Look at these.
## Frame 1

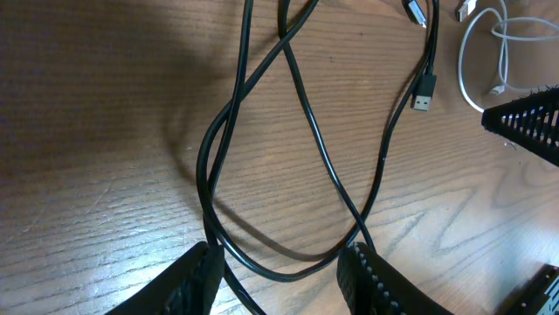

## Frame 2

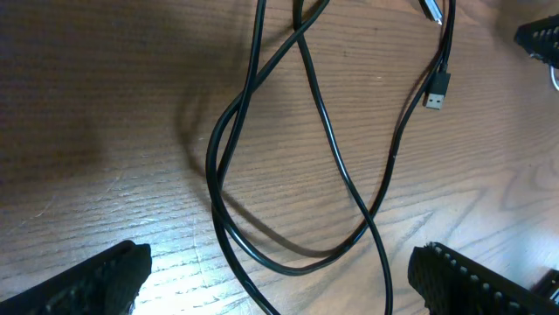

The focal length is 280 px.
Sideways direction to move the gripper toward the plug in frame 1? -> Right
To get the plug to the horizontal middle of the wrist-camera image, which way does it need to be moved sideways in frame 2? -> Left
